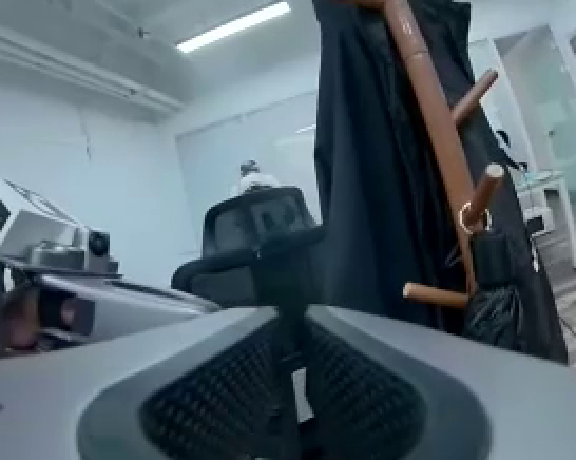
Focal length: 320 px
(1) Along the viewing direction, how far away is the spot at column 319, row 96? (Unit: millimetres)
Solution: Depth: 450 mm.
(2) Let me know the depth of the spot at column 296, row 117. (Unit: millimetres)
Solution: Approximately 3701 mm.
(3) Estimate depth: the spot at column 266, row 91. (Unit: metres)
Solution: 3.755 m from the camera.
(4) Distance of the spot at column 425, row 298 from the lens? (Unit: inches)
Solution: 13.9 in or so.
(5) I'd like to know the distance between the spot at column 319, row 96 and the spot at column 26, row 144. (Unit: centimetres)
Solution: The distance is about 320.3 cm.
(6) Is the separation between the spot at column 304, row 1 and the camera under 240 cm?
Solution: No.
